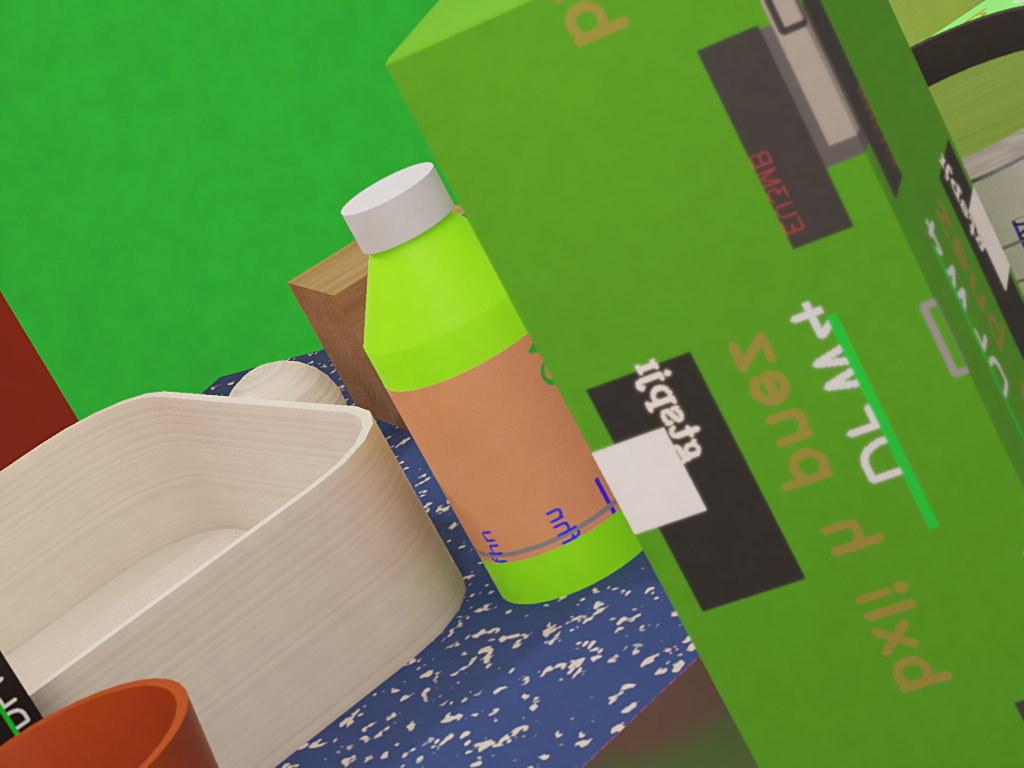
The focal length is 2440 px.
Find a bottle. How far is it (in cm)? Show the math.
Location: (481, 396)
Endpoints: (365, 189), (578, 590)
Size in the image = sqrt((578 - 365)^2 + (590 - 189)^2) = 454 px
Actual size: about 13.3 cm
Distance from the camera = focal length * actual size / size in the image = 2440 * 13.3 / 454 = 71.5 cm
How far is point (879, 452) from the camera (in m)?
0.442
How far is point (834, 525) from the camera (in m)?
0.451
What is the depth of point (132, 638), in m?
0.685
